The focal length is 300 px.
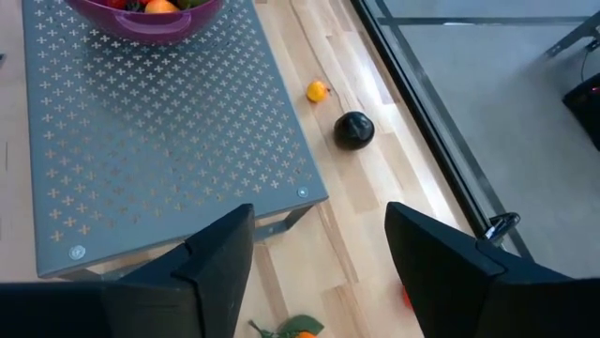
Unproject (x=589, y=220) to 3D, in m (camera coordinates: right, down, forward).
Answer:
(1.750, 0.320, 1.821)

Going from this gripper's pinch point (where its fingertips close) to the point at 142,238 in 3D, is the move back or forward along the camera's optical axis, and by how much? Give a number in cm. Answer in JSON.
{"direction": "forward", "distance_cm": 11.3}

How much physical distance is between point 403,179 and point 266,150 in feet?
0.92

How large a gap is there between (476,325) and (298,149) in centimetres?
23.4

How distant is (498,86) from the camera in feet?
6.92

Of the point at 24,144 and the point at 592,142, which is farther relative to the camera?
the point at 592,142

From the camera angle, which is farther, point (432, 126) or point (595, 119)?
point (595, 119)

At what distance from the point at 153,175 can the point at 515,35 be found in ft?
10.05

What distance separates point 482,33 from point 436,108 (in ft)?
3.28

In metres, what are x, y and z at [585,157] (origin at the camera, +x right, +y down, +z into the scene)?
(1.942, -0.065, 2.045)

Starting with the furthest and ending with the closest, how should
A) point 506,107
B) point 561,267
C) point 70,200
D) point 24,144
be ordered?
point 506,107 > point 561,267 > point 24,144 > point 70,200

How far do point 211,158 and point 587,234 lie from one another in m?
2.35

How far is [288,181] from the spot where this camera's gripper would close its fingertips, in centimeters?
16.5

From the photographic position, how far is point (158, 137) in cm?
25.8

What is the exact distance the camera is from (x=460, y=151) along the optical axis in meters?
1.76

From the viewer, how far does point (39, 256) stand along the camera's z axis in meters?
0.20

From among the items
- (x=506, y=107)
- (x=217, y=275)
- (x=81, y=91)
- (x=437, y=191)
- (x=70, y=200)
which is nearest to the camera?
(x=217, y=275)

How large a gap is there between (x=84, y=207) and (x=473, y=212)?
1.637 ft

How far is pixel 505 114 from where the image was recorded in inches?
79.31

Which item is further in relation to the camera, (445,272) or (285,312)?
(285,312)

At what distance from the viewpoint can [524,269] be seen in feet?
0.20

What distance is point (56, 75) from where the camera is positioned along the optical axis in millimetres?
255

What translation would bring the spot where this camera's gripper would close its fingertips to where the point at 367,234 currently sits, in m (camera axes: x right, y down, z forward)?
(0.085, 0.074, 0.314)

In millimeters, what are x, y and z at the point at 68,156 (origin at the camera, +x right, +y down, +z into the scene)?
(-176, -8, 232)

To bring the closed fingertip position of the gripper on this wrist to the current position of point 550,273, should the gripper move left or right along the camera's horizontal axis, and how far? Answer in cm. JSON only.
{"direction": "right", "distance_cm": 3.9}

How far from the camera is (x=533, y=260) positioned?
159.2cm

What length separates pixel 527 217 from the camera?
5.578 ft
